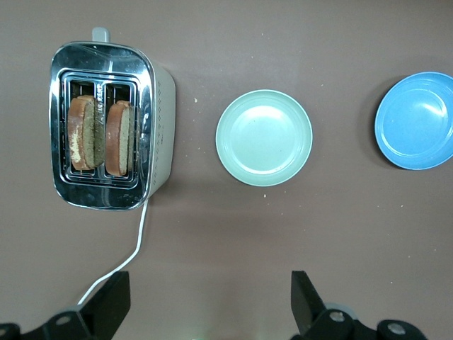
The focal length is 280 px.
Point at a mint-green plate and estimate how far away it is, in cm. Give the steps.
Position in the image: (265, 134)
Edges: (216, 138), (312, 138)
Size in the image = 312 - 216 = 96 px
Actual size ≈ 19.9 cm
Depth = focal length * actual size / size in the image = 280 * 19.9 / 96 = 58.0 cm
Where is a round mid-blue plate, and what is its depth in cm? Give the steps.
Position in the image: (414, 120)
Edges: (413, 74), (413, 169)
Size in the image = 169 - 74 = 95 px
Actual size ≈ 19.5 cm
Depth = focal length * actual size / size in the image = 280 * 19.5 / 95 = 57.5 cm
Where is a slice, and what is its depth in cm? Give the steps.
Position in the image: (117, 127)
Edges: (115, 176), (119, 101)
Size in the image = sqrt((119 - 115)^2 + (176 - 101)^2) = 75 px
Actual size ≈ 10.5 cm
Depth = focal length * actual size / size in the image = 280 * 10.5 / 75 = 39.2 cm
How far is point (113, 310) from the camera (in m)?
0.129
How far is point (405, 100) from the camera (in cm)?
56.1
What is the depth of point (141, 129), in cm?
40.4
